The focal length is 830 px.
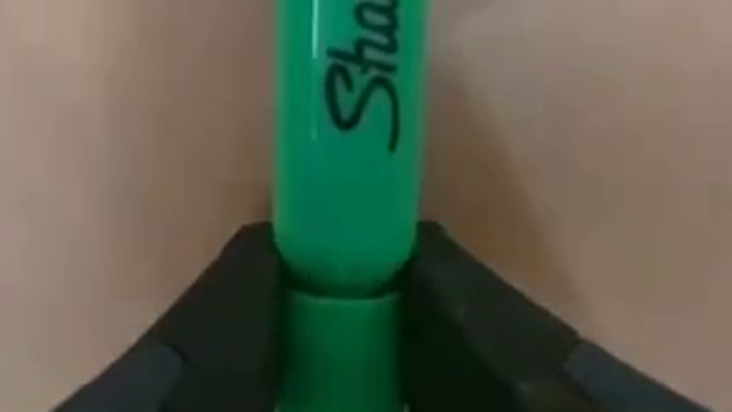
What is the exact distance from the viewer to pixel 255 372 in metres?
0.07

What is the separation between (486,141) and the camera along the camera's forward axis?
9.1 centimetres

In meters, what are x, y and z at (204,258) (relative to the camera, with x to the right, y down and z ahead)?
(-0.018, 0.006, 0.092)

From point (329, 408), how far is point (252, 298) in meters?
0.02

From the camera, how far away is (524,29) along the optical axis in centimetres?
8.7

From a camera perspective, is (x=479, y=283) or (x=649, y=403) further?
(x=479, y=283)

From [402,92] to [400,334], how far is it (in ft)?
0.10

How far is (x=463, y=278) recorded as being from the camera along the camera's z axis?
9.2 cm

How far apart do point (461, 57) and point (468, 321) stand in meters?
0.03

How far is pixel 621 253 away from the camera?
96 mm

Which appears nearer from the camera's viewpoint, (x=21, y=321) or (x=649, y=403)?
(x=649, y=403)

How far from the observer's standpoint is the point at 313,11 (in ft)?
0.27

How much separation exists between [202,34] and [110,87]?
0.01 metres

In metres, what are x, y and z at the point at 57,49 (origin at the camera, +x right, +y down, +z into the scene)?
(-0.032, -0.016, 0.083)

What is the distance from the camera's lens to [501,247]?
9.5 cm

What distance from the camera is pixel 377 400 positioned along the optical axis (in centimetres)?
9.5

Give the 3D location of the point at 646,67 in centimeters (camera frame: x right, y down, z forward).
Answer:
(2.9, -1.5, 9.0)

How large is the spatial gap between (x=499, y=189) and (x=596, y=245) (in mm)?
13

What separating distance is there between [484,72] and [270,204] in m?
0.03

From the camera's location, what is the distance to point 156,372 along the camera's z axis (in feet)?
0.22
